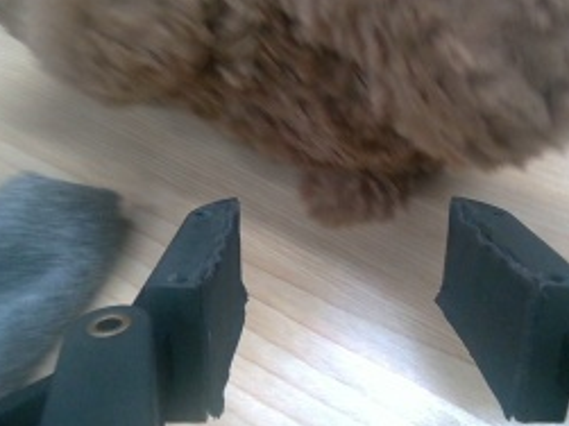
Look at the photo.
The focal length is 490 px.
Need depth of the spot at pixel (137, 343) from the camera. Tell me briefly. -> The depth of the spot at pixel (137, 343) is 64 millimeters.
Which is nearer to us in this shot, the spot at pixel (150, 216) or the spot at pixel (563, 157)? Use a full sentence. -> In the depth comparison of the spot at pixel (150, 216) and the spot at pixel (563, 157), the closer one is the spot at pixel (563, 157).
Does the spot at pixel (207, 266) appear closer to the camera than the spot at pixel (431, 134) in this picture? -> Yes
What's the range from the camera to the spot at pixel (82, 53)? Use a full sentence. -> The estimated depth of the spot at pixel (82, 53) from the camera is 131 millimeters.
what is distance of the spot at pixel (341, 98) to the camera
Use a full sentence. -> Looking through the camera, the spot at pixel (341, 98) is about 152 millimeters away.
